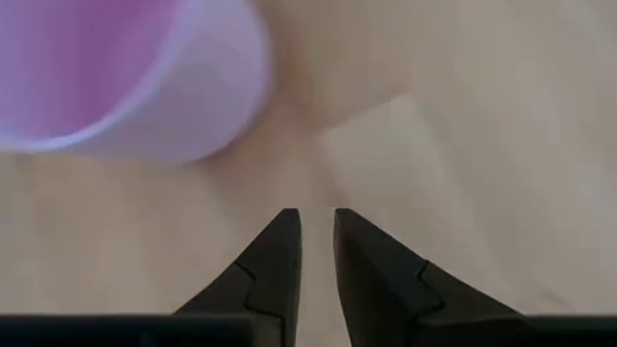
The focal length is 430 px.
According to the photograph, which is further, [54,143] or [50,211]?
[50,211]

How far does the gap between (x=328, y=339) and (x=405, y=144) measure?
8.5 cm

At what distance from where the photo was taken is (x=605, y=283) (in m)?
0.16

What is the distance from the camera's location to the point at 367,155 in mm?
178

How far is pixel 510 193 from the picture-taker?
0.556 feet

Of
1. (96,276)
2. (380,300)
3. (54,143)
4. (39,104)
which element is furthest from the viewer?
(96,276)

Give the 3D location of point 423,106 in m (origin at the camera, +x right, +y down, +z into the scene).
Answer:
(0.047, -0.027, 0.176)

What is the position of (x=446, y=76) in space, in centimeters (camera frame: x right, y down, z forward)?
(5.6, -4.0, 17.5)

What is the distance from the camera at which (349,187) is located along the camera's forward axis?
17.9 cm

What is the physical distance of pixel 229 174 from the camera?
187 mm

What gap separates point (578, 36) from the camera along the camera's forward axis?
0.17 meters

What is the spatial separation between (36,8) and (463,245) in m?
0.18

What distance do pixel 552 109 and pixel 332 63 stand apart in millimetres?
88

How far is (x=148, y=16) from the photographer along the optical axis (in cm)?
18.2

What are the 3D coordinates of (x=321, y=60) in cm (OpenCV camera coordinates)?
(0.5, -4.9, 18.3)

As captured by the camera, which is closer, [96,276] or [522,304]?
[522,304]

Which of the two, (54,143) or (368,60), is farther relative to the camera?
(368,60)

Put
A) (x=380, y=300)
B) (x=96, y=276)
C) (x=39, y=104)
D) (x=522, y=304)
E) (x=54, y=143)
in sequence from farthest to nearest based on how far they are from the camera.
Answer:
1. (x=96, y=276)
2. (x=522, y=304)
3. (x=39, y=104)
4. (x=54, y=143)
5. (x=380, y=300)

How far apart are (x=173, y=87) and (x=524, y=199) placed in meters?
0.14

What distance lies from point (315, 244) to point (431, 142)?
6.3 cm

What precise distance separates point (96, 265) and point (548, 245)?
192 millimetres

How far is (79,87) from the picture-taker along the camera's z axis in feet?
0.54

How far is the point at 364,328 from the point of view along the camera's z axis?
0.276 ft
